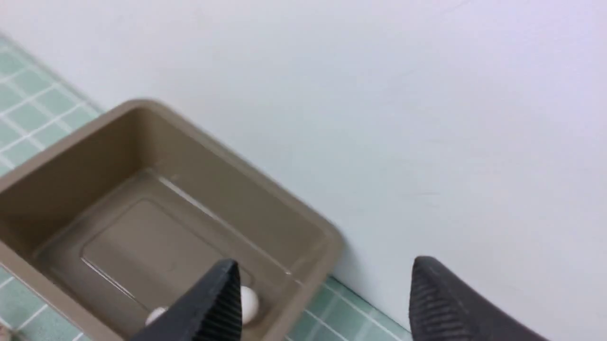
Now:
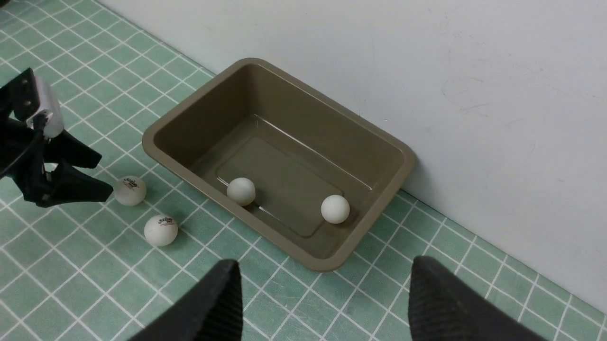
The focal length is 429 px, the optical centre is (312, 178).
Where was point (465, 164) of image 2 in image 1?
[403, 256]
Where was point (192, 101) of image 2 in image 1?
[48, 156]
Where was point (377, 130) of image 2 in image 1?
[298, 204]
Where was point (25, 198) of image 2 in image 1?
out of view
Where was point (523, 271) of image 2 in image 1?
out of view
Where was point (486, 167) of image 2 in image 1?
hidden
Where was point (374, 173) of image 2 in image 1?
[293, 254]
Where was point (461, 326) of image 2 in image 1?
on the gripper
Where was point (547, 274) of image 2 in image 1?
out of view
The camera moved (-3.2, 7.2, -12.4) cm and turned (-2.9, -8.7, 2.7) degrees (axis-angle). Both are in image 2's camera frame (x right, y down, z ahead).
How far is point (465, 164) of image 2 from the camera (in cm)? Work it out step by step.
Same point in image 1: (403, 256)
Lens distortion: small
With the camera's turn undone = (403, 256) rotated by (2.9, 8.7, -2.7) degrees = (476, 231)
Disparity in y = 231 - 164 = 67 px
Pixels from centre = 231 - 178 = 53 px
Depth = (focal length × move down - pixels from centre × move ahead) / disparity = (429 × 7.2 - 53 × (-12.4)) / 67 = (3088.8 - (-657.2)) / 67 = 3746 / 67 = 55.9 cm
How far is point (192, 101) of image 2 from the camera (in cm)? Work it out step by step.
Same point in image 1: (48, 156)
Lens distortion: small
With the camera's turn undone = (48, 156) rotated by (2.9, 8.7, -2.7) degrees = (129, 147)
Disparity in x = 129 - 192 = -63 px
Pixels from centre = 129 - 312 = -183 px
Depth = (focal length × move right - pixels from centre × move ahead) / disparity = (429 × (-3.2) - (-183) × (-12.4)) / (-63) = (-1372.8 - 2269.2) / (-63) = -3642 / (-63) = 57.8 cm
